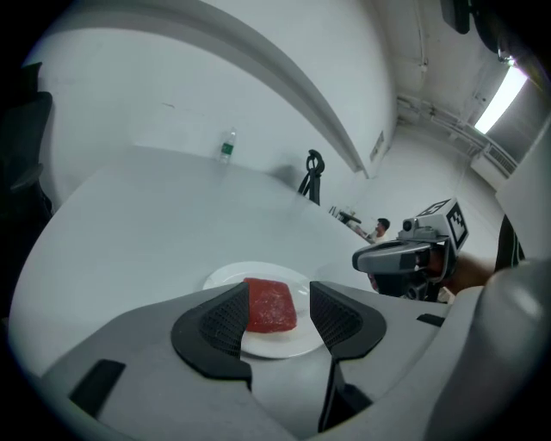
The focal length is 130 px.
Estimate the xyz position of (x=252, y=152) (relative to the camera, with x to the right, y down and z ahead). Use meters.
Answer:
(-0.182, -0.481, 0.862)

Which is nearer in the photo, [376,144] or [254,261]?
[254,261]

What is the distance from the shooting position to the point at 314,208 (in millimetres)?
723

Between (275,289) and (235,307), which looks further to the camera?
(275,289)

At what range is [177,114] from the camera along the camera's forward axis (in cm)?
45.5

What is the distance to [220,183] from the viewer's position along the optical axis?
0.423 meters

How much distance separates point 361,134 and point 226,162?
1606 mm

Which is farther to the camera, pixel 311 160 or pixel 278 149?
pixel 311 160

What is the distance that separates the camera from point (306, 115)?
2.970ft

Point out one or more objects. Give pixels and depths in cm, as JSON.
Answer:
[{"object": "white plate", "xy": [225, 277], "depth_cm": 15.0}]

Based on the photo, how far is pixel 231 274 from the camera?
0.157 meters

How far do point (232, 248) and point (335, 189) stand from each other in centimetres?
214.5

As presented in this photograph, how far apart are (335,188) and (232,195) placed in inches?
77.30

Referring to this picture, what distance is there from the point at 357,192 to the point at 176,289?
3148mm

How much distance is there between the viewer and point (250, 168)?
3.038 ft

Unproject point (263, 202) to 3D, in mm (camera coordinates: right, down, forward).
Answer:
(-52, -59, 442)

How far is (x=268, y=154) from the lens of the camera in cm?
94.3

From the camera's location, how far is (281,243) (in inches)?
11.17
